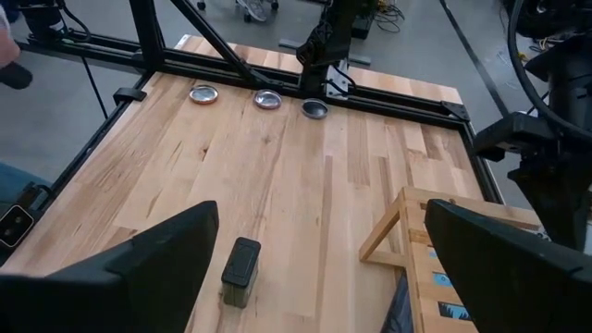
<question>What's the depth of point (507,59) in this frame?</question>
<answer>I'd say 2687 mm.</answer>
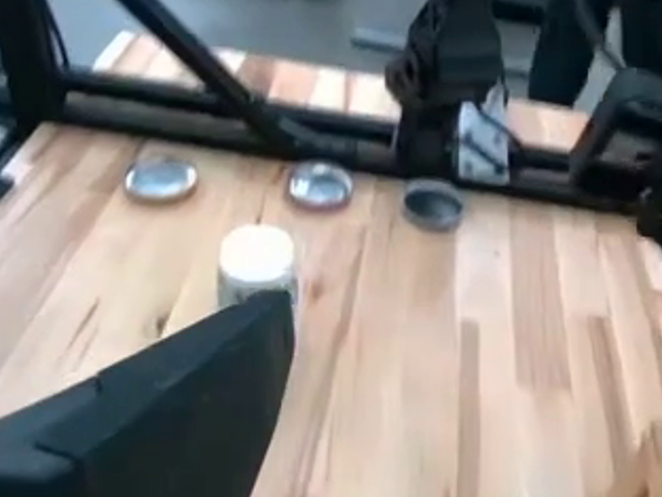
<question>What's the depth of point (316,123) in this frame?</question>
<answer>I'd say 703 mm.</answer>
